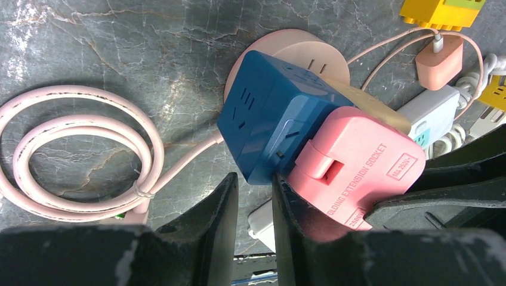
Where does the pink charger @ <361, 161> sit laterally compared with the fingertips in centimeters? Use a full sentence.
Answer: The lateral move that lines the hand up with the pink charger @ <361, 161> is 5.3 centimeters to the right.
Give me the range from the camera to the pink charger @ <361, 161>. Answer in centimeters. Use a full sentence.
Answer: The pink charger @ <361, 161> sits 12.6 centimeters from the camera.
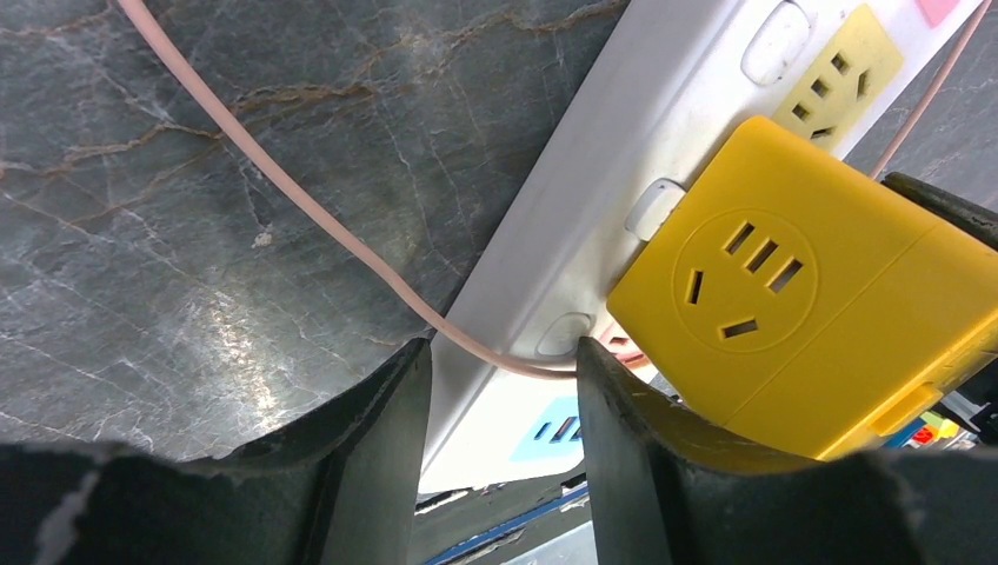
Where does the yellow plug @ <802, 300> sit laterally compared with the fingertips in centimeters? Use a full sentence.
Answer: The lateral move that lines the hand up with the yellow plug @ <802, 300> is 6.0 centimeters to the right.
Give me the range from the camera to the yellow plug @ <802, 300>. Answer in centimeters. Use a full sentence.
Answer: The yellow plug @ <802, 300> sits 10.0 centimeters from the camera.
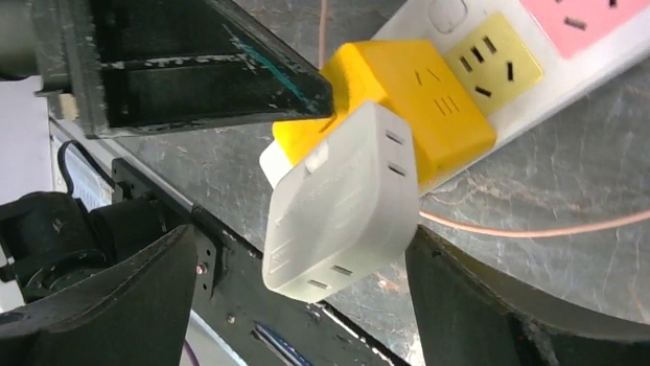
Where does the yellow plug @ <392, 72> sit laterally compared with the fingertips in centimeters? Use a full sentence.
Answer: The lateral move that lines the hand up with the yellow plug @ <392, 72> is 3.4 centimeters to the right.
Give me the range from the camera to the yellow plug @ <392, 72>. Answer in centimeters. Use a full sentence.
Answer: The yellow plug @ <392, 72> sits 16.8 centimeters from the camera.
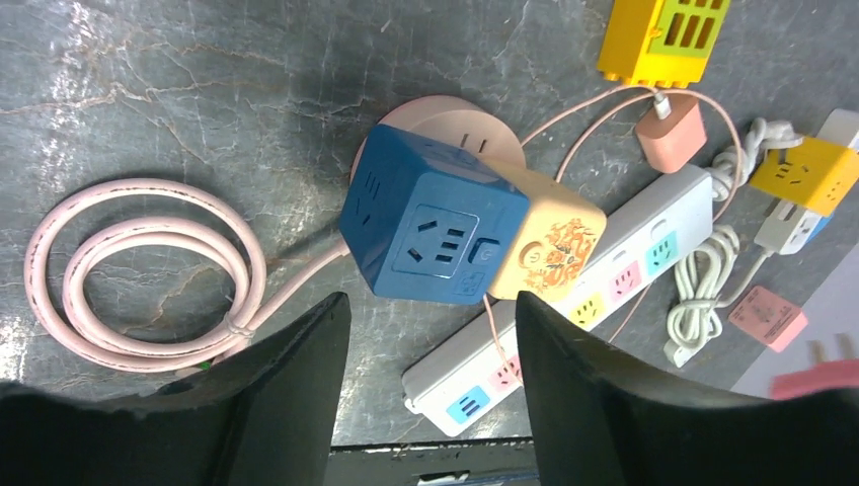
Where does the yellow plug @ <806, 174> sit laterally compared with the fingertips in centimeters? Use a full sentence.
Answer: The lateral move that lines the hand up with the yellow plug @ <806, 174> is 34.4 centimeters to the right.
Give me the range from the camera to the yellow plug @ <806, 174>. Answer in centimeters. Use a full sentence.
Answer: The yellow plug @ <806, 174> sits 39.9 centimeters from the camera.
